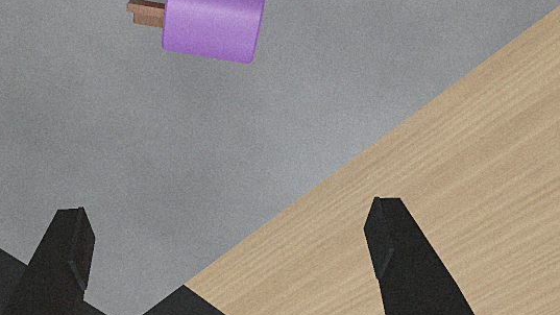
The horizontal offset in the image from the tool tip to the plug is 7 millimetres to the left.
In the pointing direction, the distance still to close between the jaws and the plug is 102 millimetres.
Measured along the approach axis, the fingertips are short of pixel (316, 281) by 71 millimetres.
Along the gripper's pointing direction, pixel (302, 96) lies ahead of the fingertips by 114 millimetres.
